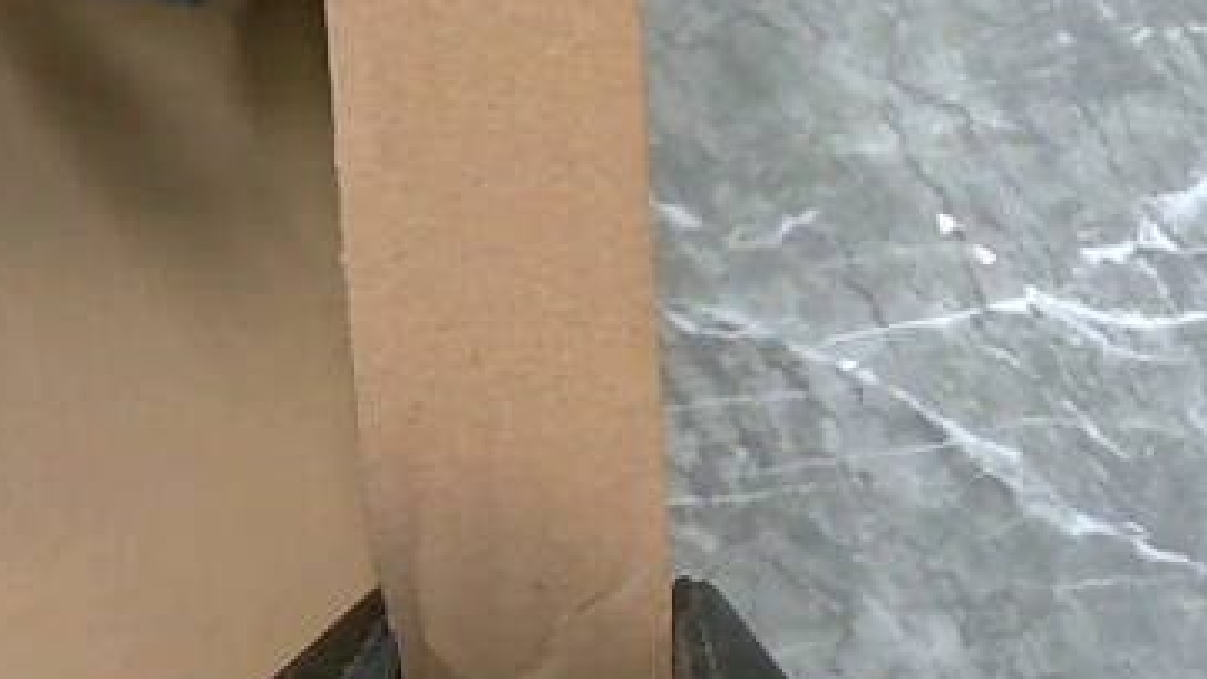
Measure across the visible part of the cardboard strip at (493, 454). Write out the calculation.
Physical size ≈ 2.8 cm
Endpoints: (363, 463), (660, 443)
Size in the image = sqrt((660 - 363)^2 + (463 - 443)^2) = 298 px
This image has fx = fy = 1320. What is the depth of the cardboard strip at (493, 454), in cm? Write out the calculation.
Distance = focal length * physical size / size in the image = 1320 * 2.8 / 298 = 12.4 cm
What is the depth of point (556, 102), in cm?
12.3
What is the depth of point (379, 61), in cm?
11.9
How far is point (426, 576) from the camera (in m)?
0.124
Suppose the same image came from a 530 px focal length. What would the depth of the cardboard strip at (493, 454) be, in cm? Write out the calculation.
Distance = focal length * physical size / size in the image = 530 * 2.8 / 298 = 5.0 cm
